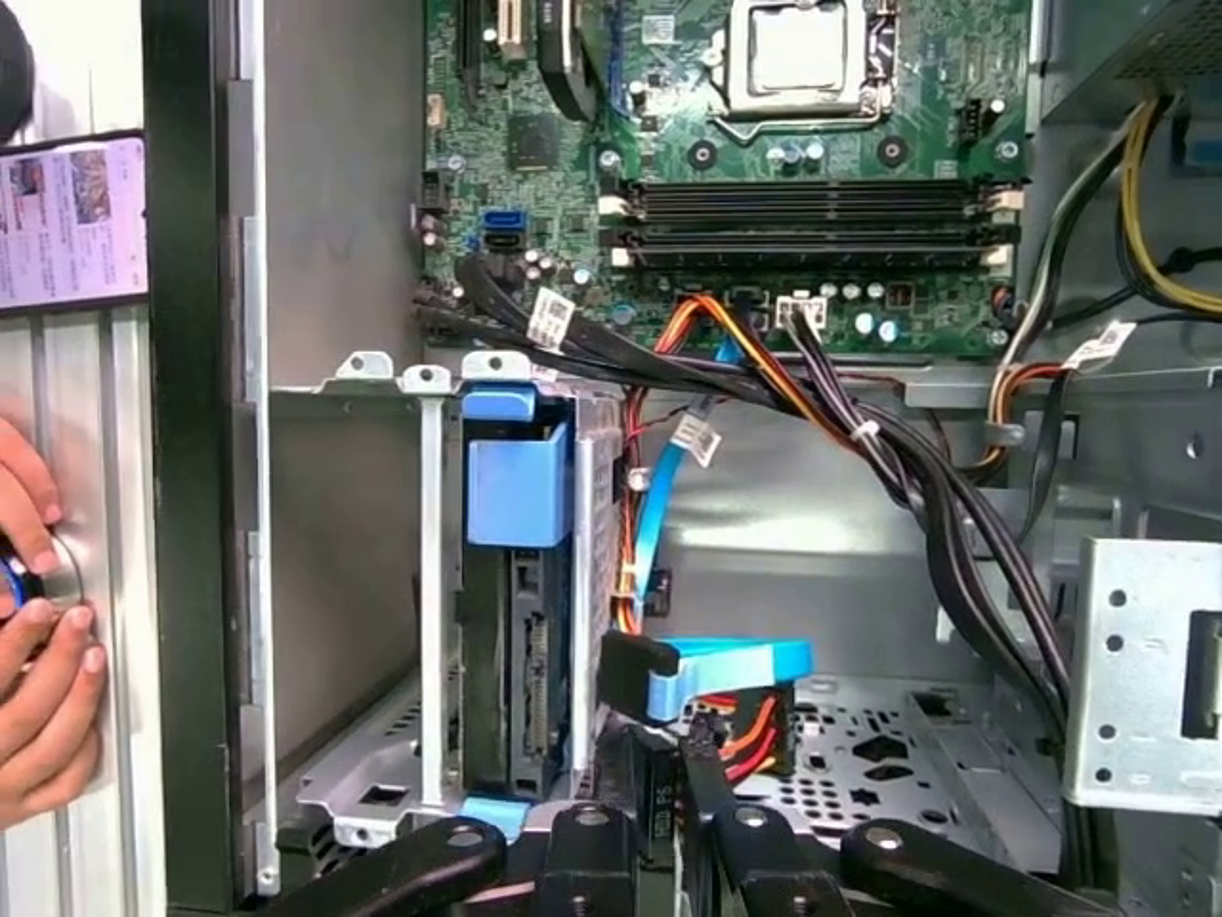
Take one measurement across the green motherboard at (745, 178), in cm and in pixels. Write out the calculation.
Physical size ≈ 24.1 cm
Edge pixels: (426, 178), (1022, 178)
Size in the image = 1022 − 426 = 596 px
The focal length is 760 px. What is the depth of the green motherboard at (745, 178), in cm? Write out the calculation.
Depth = focal length × physical size ÷ size in the image = 760 × 24.1 ÷ 596 = 30.7 cm
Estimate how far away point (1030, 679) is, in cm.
20.1
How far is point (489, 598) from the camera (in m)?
0.196
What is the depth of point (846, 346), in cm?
30.9
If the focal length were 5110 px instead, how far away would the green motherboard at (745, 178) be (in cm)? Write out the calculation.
Depth = focal length × physical size ÷ size in the image = 5110 × 24.1 ÷ 596 = 206.6 cm
